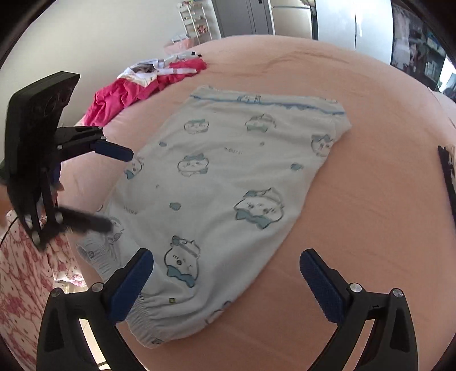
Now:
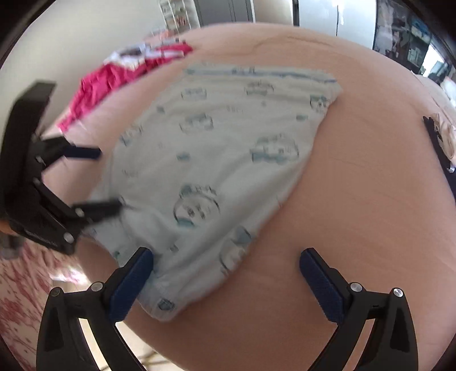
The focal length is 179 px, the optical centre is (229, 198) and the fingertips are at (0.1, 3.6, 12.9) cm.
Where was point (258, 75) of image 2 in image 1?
[263, 105]
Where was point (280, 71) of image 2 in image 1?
[286, 101]
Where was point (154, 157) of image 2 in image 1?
[149, 197]
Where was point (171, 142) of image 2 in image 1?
[167, 184]
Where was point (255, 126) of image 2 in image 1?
[248, 173]
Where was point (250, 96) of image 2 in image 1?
[250, 132]
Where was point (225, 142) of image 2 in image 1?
[215, 191]
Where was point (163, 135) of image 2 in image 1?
[161, 174]
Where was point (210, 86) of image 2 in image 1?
[213, 118]
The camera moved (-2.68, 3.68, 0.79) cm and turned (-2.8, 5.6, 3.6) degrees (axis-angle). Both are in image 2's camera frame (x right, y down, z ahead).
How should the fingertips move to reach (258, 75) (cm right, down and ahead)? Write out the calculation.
Same point in image 1: (263, 105)
Lens distortion: too large to triangulate
Depth by eye: about 21.3 cm
Right of the camera: about 4.4 cm
Down from the camera: about -18.0 cm
Offset = (right, down, depth) - fingertips = (4.4, -18.0, 21.3) - (0.1, 3.6, 12.9) = (4.3, -21.6, 8.4) cm
Would the fingertips close on that exact spot? no
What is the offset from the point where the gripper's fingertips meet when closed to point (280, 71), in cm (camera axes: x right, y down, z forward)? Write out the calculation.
Same point in image 1: (286, 101)
Lens distortion: too large to triangulate
Depth by eye: about 21.1 cm
Right of the camera: about 7.8 cm
Down from the camera: about -19.2 cm
Offset = (right, down, depth) - fingertips = (7.8, -19.2, 21.1) - (0.1, 3.6, 12.9) = (7.7, -22.8, 8.2) cm
Would the fingertips close on that exact spot? no
